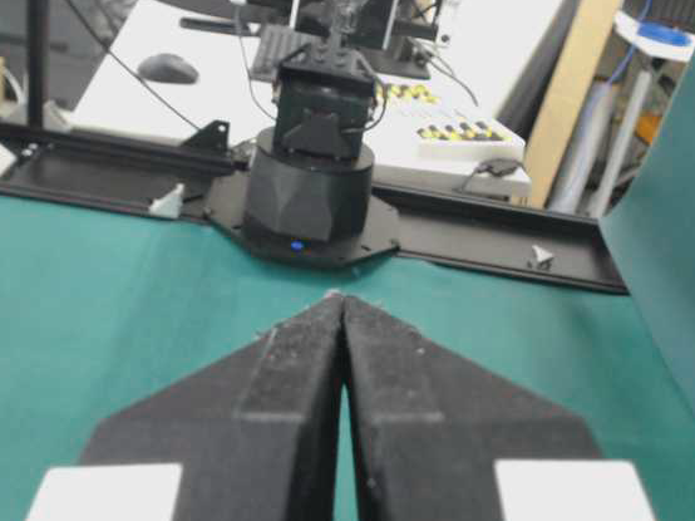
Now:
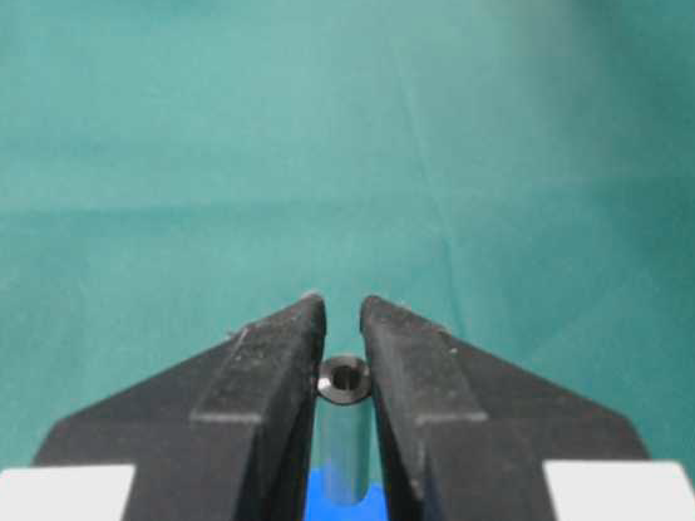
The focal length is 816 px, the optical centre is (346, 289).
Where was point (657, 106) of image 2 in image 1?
[636, 403]
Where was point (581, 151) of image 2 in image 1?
[584, 418]
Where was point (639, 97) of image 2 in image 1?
[625, 396]
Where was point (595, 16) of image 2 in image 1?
[602, 347]
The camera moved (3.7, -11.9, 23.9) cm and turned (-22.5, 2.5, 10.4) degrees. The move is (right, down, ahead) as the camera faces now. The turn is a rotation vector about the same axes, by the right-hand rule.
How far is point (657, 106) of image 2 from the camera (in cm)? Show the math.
In image 1: (636, 403)
Lens distortion: small
Without the rotation = (636, 403) rotated by (22.5, -2.5, -10.4) degrees = (592, 26)
Parallax in y = 26 - 106 = -80 px
Pixels from centre = 26 - 289 = -263 px
Depth = (focal length * move down - pixels from centre * move ahead) / parallax = (816 * (-11.9) - (-263) * 23.9) / (-80) = (-9710.4 - (-6285.7)) / (-80) = -3424.7 / (-80) = 42.8 cm
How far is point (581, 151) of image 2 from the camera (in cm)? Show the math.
In image 1: (584, 418)
Lens distortion: small
Without the rotation = (584, 418) rotated by (22.5, -2.5, -10.4) degrees = (541, 52)
Parallax in y = 52 - 151 = -99 px
Pixels from centre = 52 - 289 = -237 px
Depth = (focal length * move down - pixels from centre * move ahead) / parallax = (816 * (-11.9) - (-237) * 23.9) / (-99) = (-9710.4 - (-5664.3)) / (-99) = -4046.1 / (-99) = 40.9 cm
